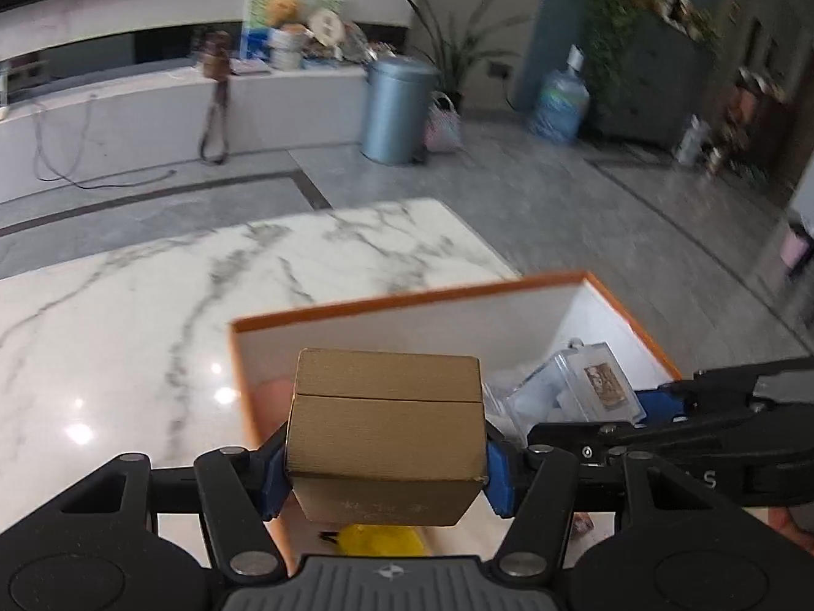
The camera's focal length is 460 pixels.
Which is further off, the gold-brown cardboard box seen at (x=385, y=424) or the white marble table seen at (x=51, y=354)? the white marble table
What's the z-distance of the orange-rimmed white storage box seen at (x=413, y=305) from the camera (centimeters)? approx. 31.2 centimeters
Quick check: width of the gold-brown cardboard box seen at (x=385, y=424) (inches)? approx. 2.2 inches
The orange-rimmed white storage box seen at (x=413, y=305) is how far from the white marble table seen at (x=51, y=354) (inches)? approx. 13.5 inches
